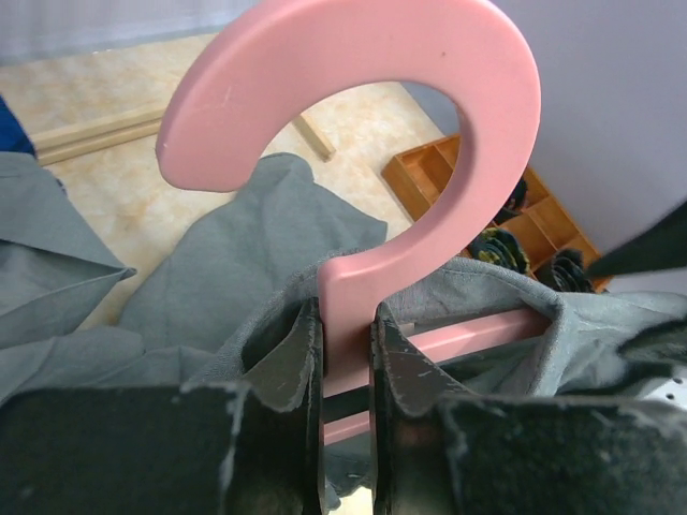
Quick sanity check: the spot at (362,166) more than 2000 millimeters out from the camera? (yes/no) no
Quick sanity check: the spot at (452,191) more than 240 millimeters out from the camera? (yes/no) no
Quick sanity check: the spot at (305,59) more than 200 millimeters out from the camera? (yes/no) no
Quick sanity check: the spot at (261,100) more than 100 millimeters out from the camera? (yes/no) no
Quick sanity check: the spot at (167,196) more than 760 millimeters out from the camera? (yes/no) no
